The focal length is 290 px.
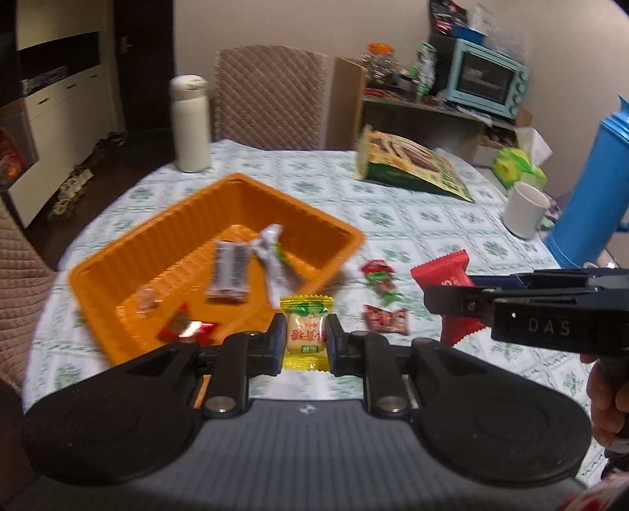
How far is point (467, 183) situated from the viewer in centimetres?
59.6

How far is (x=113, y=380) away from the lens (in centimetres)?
6.0

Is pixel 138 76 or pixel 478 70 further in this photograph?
pixel 138 76

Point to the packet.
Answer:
[442,277]

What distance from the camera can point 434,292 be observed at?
17.4 centimetres

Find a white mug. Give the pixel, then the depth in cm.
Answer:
[525,210], 42.1 cm

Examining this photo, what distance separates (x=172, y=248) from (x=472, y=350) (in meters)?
0.382

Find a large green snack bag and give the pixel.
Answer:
[409,163]

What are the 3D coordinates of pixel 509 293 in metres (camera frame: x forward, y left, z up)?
(0.127, -0.107, -0.024)

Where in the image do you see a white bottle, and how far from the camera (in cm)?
(190, 124), 46.8 cm

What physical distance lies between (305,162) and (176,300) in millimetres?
388

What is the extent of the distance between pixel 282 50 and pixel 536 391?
1.197m

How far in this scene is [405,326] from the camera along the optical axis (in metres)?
0.301

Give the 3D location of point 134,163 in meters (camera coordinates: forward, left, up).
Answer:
(2.070, 1.434, 0.710)

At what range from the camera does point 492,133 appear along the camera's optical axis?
1.122 m

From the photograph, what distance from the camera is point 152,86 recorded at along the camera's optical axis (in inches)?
90.07

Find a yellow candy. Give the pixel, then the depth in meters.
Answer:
(306, 334), 0.143 meters

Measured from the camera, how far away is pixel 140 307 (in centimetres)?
29.3

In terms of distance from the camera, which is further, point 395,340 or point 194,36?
point 194,36

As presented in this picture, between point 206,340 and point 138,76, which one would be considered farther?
point 138,76

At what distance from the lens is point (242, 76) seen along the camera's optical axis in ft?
3.185

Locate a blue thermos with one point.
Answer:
(594, 185)
